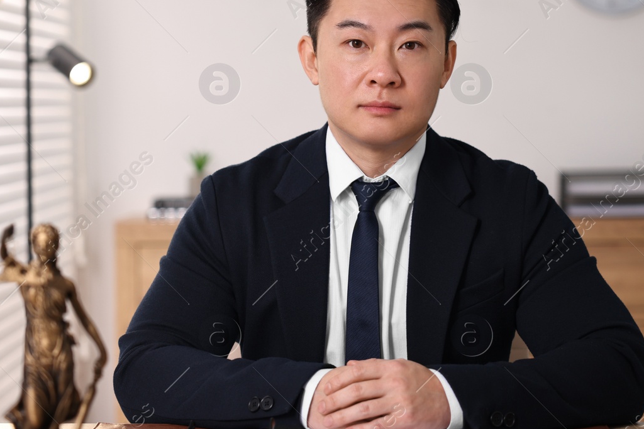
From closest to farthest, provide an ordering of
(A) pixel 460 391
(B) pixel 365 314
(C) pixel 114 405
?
1. (A) pixel 460 391
2. (B) pixel 365 314
3. (C) pixel 114 405

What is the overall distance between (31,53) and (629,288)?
97.3 inches

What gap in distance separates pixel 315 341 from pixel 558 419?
563 millimetres

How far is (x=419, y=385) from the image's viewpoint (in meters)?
1.26

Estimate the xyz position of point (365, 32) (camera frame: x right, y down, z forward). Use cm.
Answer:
(9, -36, 172)

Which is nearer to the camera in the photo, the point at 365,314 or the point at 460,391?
the point at 460,391

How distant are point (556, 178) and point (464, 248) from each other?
2.24 meters

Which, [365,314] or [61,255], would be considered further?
[61,255]

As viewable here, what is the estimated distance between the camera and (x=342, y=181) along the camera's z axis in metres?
1.79

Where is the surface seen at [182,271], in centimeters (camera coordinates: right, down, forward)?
(-28, 11, 173)

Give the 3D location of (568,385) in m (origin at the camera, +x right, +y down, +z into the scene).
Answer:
(0.38, 0.26, 1.32)

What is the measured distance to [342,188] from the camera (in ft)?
5.83

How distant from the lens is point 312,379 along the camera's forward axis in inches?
51.6

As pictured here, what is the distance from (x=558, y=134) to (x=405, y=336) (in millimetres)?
2377

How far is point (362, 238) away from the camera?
5.61 ft

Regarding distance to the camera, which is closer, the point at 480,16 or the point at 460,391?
the point at 460,391

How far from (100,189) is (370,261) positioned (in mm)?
2543

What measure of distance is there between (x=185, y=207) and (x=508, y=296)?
2.05 m

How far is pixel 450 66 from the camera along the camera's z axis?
189 cm

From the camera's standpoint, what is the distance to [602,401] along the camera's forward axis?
131cm

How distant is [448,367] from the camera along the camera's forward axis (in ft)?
4.38

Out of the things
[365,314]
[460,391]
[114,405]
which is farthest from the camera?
[114,405]

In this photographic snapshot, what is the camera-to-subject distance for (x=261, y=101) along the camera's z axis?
3.89m
